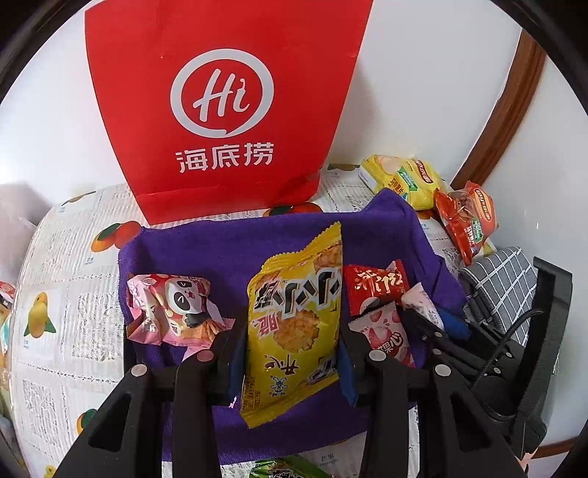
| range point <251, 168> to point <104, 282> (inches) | 8.3 |
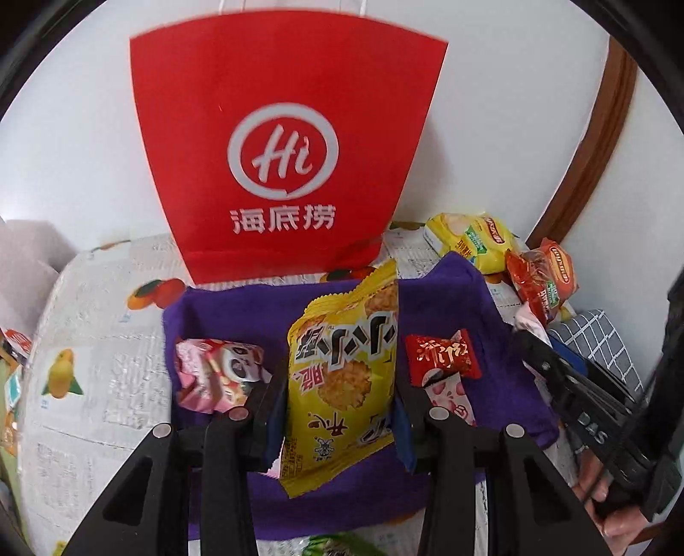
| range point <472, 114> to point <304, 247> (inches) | 12.1 |
